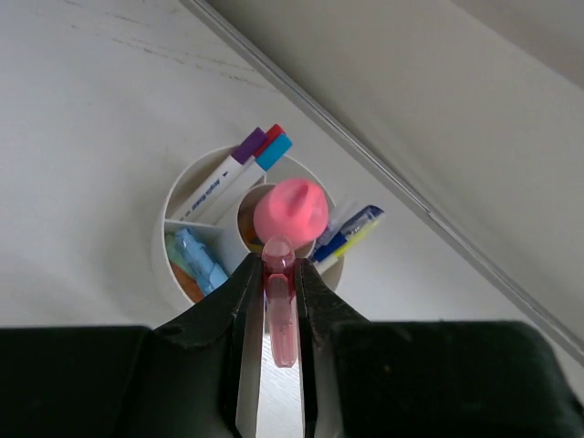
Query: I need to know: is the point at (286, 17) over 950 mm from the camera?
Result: no
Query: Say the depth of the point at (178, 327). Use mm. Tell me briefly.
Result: The distance between the lens and the point at (178, 327) is 76 mm.
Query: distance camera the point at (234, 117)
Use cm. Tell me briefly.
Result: The point at (234, 117) has a depth from the camera of 40.0 cm.
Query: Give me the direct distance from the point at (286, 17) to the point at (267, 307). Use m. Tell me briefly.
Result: The 3D distance between the point at (286, 17) and the point at (267, 307) comes to 0.404 m.
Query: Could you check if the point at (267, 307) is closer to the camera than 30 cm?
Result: yes
